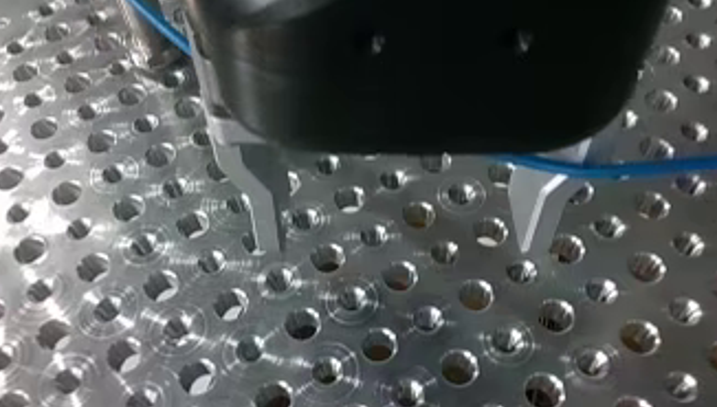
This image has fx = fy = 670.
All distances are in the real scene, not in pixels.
The distance separating point 385,210 and point 159,203 is roughly 2.6 inches.
Seen from the camera, point 159,203 lies at a depth of 7.6 inches.
Straight-line distance, point 9,34 to point 69,137: 2.3 inches.
Of point 9,34 and point 58,221, the shallower in depth is point 58,221.
